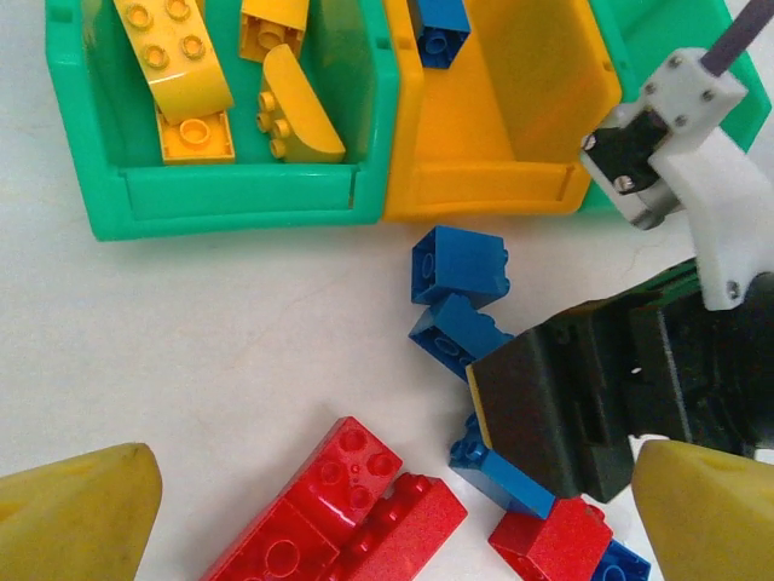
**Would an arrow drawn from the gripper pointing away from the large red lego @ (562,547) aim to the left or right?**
left

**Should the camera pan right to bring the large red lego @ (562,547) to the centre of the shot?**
yes

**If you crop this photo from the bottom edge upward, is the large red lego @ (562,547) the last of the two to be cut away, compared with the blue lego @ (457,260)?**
no

